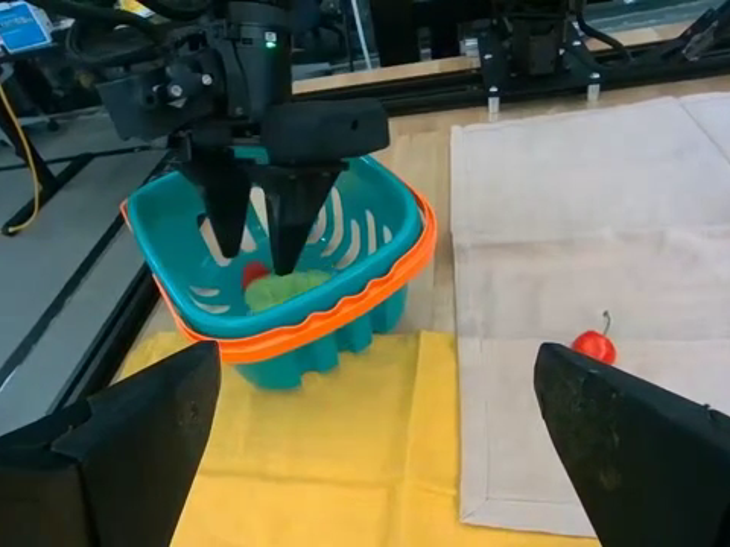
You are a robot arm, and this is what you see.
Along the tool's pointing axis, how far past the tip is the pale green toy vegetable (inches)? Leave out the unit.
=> 10
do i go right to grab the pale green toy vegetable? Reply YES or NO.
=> NO.
